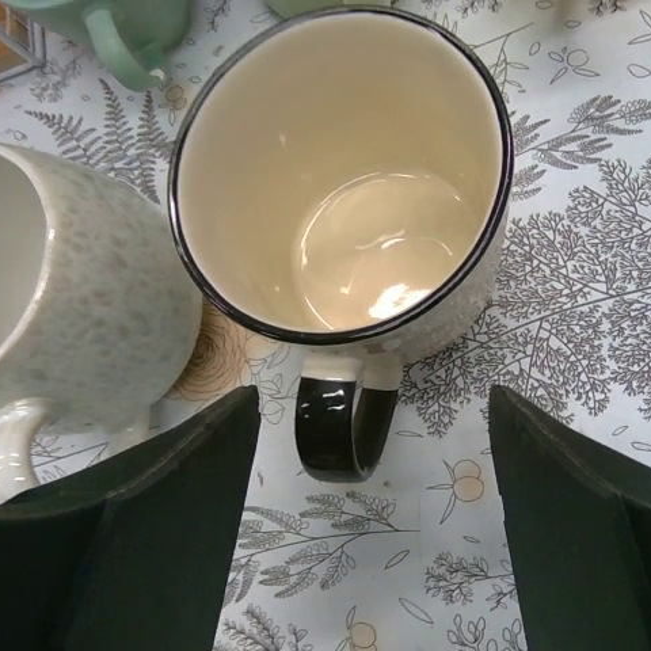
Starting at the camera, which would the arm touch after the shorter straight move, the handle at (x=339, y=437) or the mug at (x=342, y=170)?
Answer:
the handle
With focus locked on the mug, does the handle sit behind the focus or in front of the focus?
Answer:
in front of the focus
